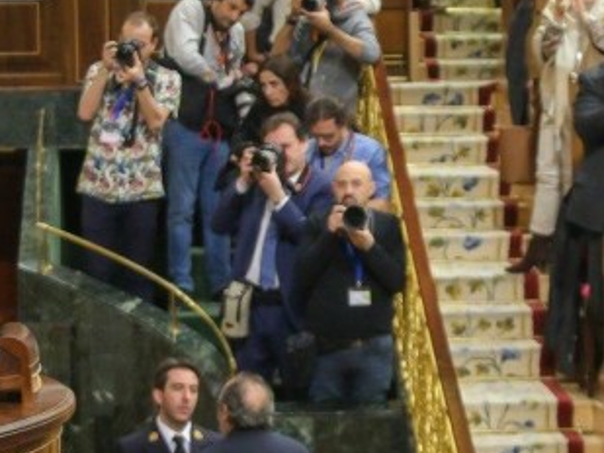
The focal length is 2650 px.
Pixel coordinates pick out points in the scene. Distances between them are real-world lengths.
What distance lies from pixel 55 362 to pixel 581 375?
2153mm

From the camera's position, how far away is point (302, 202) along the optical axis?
9.26 meters

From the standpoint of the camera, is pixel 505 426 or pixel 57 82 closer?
pixel 505 426

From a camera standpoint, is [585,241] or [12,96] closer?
[585,241]

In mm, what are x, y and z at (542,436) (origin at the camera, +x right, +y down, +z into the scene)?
(826, 724, 9104)

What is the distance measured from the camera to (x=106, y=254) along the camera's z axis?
33.4ft

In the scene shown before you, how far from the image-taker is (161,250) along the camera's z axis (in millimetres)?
11158

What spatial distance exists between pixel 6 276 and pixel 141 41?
5.55 feet

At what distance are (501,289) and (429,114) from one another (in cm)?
139

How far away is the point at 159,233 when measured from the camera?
36.9 feet

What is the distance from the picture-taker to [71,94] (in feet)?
37.3

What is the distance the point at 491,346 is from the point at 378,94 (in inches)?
46.8

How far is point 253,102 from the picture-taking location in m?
9.95

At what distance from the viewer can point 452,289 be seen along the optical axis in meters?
10.1

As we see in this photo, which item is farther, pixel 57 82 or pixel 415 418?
pixel 57 82

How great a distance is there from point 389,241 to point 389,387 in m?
0.73

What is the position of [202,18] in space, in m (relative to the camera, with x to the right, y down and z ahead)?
(-0.40, -0.83, 10.61)

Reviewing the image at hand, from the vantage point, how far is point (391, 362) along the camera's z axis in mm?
9499

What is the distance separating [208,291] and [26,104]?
1234 millimetres

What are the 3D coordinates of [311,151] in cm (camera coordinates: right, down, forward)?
(3, -27, 949)

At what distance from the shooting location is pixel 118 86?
33.8ft
